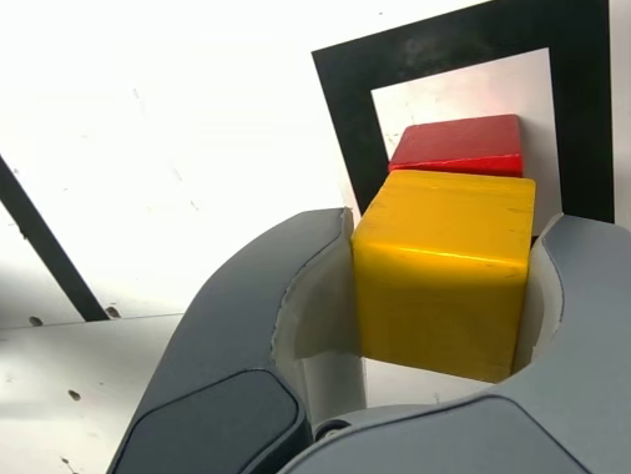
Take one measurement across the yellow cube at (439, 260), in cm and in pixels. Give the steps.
Physical size ~ 5.3 cm
Endpoints: (428, 368), (448, 173)
Apparent size = sqrt((448 - 428)**2 + (368 - 173)**2) = 196 px
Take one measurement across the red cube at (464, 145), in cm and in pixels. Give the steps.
Physical size ~ 3.9 cm
Endpoints: (398, 145), (520, 145)
Apparent size = 520 - 398 = 122 px
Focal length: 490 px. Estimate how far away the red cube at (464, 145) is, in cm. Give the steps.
Depth = focal length * physical size / apparent size = 490 * 3.9 / 122 = 15.7 cm
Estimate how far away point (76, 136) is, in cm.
22.0
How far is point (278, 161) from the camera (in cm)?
20.4
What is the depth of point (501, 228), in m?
0.110
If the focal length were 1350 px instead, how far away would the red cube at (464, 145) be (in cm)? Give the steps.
Depth = focal length * physical size / apparent size = 1350 * 3.9 / 122 = 43.2 cm
